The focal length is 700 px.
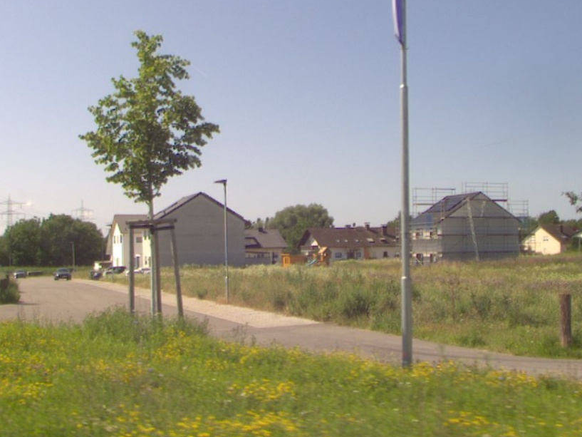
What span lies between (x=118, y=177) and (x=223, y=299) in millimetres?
19579

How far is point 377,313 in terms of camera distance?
18.5 m

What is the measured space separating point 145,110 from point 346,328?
31.6 ft

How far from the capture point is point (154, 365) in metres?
7.68

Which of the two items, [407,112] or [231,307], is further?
[231,307]

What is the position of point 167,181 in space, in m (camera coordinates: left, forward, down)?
(1.87, 10.47, -0.54)

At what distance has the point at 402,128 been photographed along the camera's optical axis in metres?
9.56

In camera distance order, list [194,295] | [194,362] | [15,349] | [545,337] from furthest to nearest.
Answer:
[194,295], [545,337], [15,349], [194,362]

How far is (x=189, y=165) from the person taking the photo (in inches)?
407

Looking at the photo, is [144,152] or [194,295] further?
[194,295]

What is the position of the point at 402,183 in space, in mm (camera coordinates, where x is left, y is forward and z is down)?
(-1489, 9545, -447)

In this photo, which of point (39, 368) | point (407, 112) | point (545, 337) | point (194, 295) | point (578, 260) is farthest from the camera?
point (578, 260)

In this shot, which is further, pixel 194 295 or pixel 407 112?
pixel 194 295

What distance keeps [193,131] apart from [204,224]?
220 ft

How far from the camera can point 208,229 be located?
7654 centimetres

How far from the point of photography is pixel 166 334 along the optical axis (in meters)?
9.01

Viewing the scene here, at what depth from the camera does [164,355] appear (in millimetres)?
8194

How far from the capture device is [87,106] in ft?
33.4

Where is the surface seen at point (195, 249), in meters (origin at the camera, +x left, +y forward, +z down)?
(10.50, 75.89, 3.23)

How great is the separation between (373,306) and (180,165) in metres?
10.3

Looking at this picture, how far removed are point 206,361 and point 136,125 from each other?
3905mm

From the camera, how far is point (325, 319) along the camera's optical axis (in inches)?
801

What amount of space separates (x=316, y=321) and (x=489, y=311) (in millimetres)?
4697
